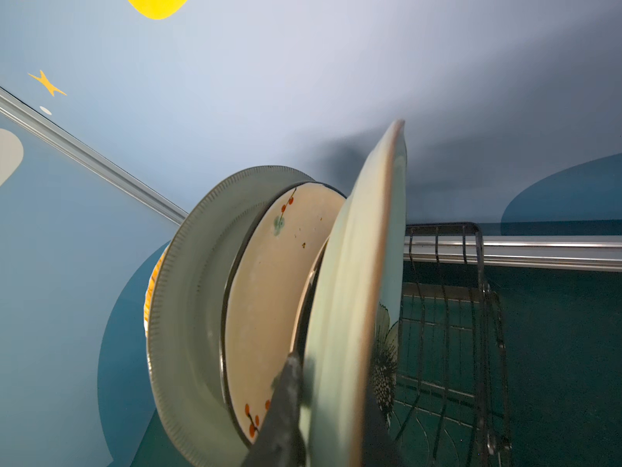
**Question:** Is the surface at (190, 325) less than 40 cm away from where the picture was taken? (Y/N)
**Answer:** Y

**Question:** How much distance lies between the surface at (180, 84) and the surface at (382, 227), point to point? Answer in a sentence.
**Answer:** The 3D distance between the surface at (180, 84) and the surface at (382, 227) comes to 380 mm.

